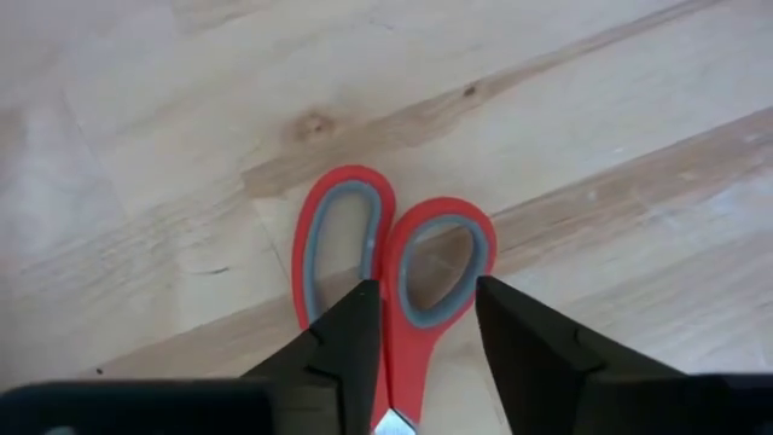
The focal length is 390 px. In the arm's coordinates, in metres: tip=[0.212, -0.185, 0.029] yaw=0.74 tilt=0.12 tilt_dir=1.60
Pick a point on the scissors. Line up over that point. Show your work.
Scissors: at (393, 261)
Where the gripper would land: (412, 255)
Offset right in the picture ≈ -0.007 m
Offset up in the picture ≈ -0.002 m
Picture right, in the arm's axes = (cos(yaw), sin(yaw)) = (cos(0.74), sin(0.74)) = (0.738, 0.674)
Picture up, in the arm's axes = (-sin(yaw), cos(yaw)) = (-0.674, 0.738)
Move = offset right × picture right + offset up × picture up = -0.007 × (0.738, 0.674) + (-0.002) × (-0.674, 0.738) = (-0.004, -0.006) m
Goal = tip + move = (0.212, -0.185) + (-0.004, -0.006) = (0.208, -0.191) m
Length of the move = √((-0.004)² + (-0.006)²) = 0.007 m
Lined up already (within 0.02 m)? 0.007 < 0.02, so yes
